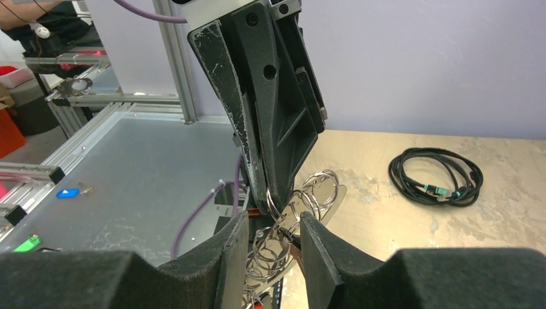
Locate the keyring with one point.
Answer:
[322, 190]

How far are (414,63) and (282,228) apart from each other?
2.025 ft

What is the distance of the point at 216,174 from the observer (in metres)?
0.610

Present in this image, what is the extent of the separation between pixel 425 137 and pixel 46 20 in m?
1.718

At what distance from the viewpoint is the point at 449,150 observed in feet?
2.160

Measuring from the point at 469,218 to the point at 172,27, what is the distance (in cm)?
72.2

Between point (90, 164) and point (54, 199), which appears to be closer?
point (54, 199)

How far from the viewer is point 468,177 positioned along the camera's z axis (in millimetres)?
566

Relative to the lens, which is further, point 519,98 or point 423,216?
point 519,98

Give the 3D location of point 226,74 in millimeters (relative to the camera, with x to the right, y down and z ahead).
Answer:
(-32, -53, 175)

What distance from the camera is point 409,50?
61.3 centimetres

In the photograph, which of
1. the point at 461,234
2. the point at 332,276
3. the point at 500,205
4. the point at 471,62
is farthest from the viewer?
the point at 471,62

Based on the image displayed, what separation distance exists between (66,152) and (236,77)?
711 mm

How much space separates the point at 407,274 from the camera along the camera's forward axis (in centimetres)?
3.3

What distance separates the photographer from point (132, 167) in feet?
2.094

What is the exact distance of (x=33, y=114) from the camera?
2100 mm

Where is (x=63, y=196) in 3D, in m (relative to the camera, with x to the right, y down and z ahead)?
(-0.442, 0.079, 0.569)

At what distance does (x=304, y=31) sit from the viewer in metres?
0.616
